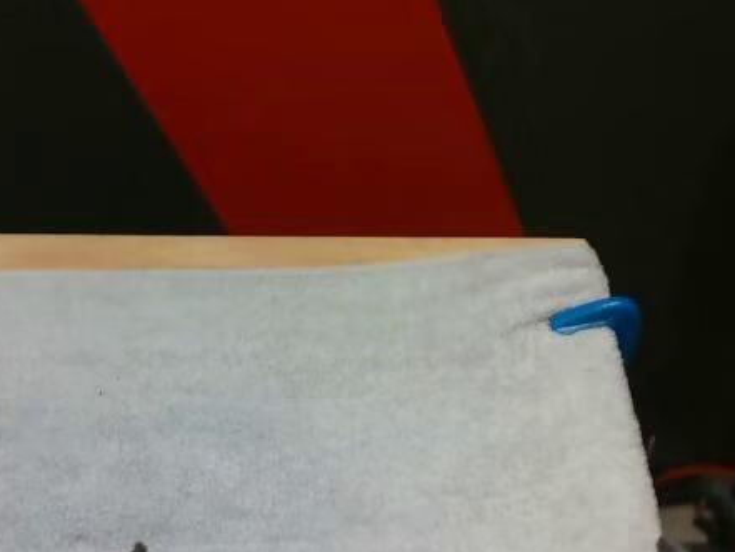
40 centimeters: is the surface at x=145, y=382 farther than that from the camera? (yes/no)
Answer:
Yes
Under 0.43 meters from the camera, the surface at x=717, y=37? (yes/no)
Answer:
No
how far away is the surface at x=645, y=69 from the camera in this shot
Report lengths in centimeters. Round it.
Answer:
It's about 95 centimeters away.
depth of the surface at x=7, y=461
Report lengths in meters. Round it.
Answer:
That's 0.54 meters.
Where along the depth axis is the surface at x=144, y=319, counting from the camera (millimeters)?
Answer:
Looks like 619 millimeters.
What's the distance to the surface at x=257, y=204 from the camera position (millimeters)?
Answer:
It's about 1051 millimeters away.
